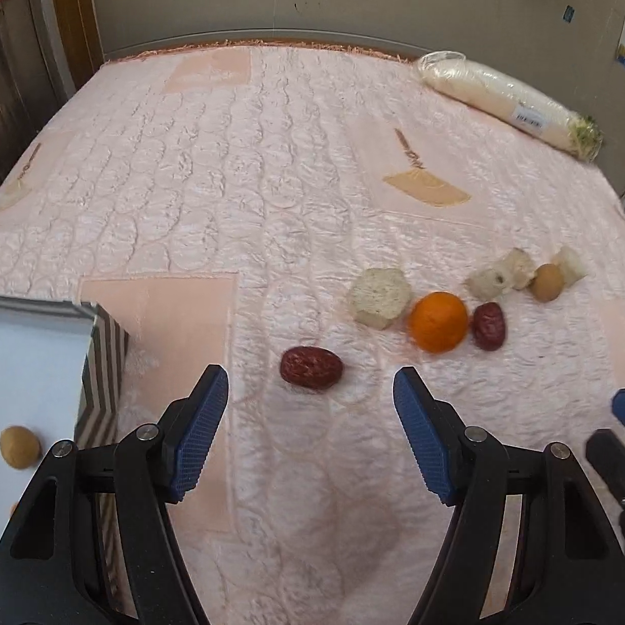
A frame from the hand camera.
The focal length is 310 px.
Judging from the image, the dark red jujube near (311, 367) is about three centimetres long.
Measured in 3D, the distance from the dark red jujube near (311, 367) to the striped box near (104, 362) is nine centimetres.
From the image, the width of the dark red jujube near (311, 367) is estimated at two centimetres.
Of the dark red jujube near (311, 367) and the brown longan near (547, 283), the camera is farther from the brown longan.
